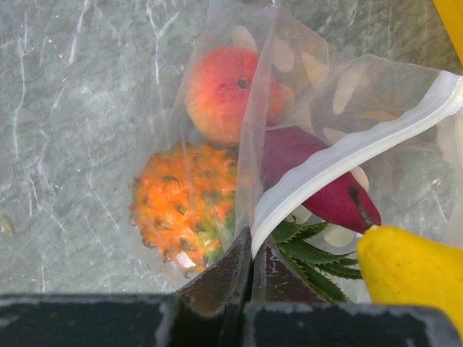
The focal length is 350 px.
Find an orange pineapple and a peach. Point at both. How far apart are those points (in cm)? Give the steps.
Orange pineapple: at (184, 183), depth ≈ 23.8 cm
Peach: at (222, 75), depth ≈ 25.6 cm
Offset in the image plane ≈ 8.4 cm
Depth offset = 25.6 - 23.8 = 1.8 cm
Straight-line distance = √(offset in the image plane² + depth offset²) = √(8.4² + 1.8²) = 8.6 cm
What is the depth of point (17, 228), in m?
0.331
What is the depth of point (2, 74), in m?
0.314
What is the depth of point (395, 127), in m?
0.120
